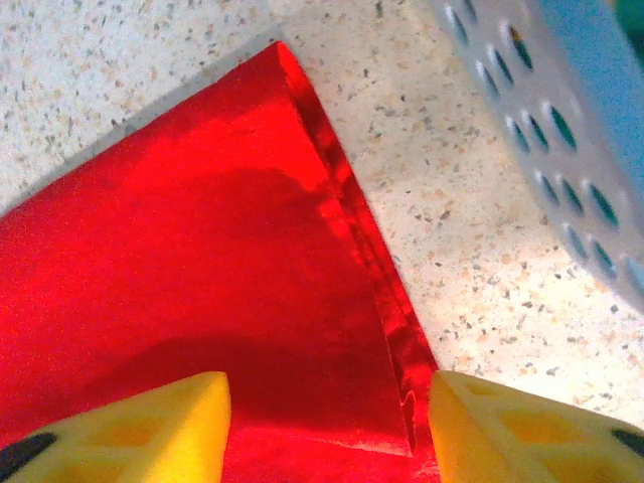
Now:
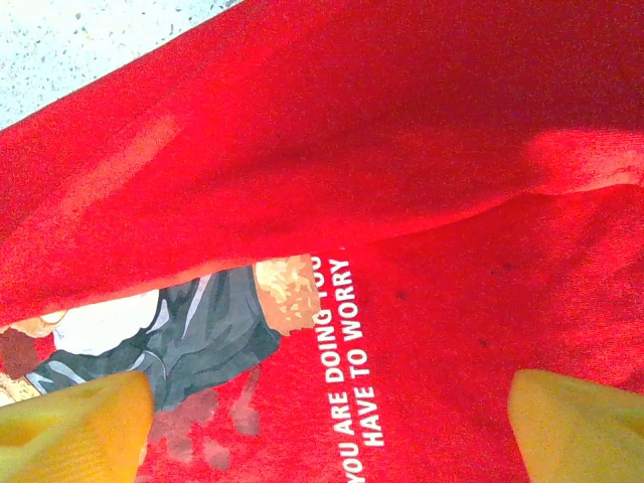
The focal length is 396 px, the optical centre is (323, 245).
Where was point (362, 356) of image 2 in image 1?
out of view
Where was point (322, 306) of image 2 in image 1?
out of view
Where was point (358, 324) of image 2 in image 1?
out of view
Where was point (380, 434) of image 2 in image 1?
out of view
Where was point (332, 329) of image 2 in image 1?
out of view
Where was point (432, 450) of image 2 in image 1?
out of view
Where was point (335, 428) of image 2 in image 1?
out of view
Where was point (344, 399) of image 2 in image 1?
out of view
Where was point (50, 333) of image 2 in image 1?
out of view
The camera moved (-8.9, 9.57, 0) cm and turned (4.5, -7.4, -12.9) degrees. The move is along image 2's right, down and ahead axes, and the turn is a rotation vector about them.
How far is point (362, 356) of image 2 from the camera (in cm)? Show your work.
Same point in image 1: out of view, so can't triangulate
Depth: about 17.5 cm
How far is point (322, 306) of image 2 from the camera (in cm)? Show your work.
Same point in image 1: out of view, so can't triangulate
Depth: about 18.1 cm
